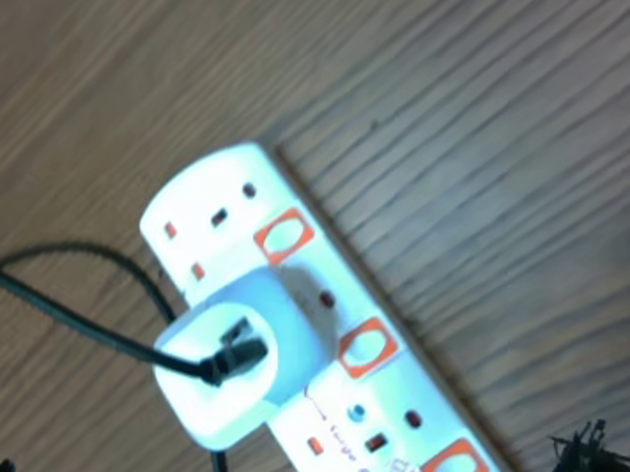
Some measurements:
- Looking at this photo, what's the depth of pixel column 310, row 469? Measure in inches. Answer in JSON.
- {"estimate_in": 9.0}
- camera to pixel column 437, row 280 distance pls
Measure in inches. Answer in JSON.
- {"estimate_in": 9.3}
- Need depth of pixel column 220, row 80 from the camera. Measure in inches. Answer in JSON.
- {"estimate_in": 10.7}
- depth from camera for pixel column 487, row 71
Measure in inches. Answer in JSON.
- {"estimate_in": 9.1}
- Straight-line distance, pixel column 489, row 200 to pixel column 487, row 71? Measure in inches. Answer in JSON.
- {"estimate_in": 2.0}
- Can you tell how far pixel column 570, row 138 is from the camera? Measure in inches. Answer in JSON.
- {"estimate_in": 8.7}
